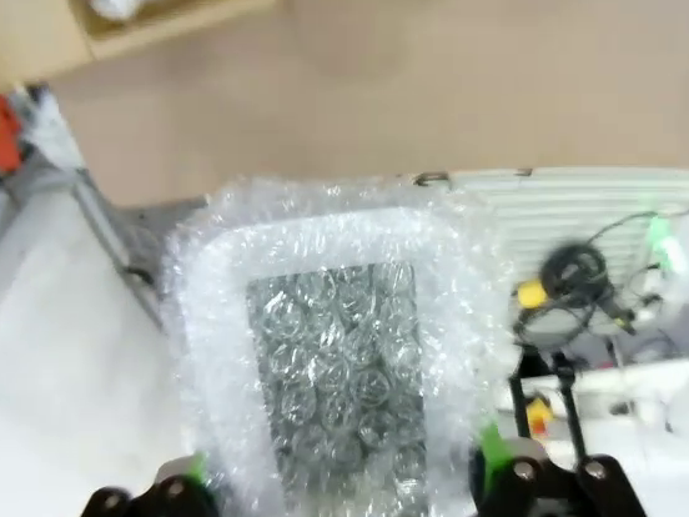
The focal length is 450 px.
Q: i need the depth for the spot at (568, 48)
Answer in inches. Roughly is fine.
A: 16
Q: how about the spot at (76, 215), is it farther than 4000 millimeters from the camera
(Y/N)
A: N
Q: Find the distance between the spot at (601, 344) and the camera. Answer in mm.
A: 1010
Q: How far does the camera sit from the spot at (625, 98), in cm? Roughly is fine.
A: 45
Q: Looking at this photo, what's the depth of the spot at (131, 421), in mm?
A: 1790
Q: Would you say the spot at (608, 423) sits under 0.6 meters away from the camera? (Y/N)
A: N
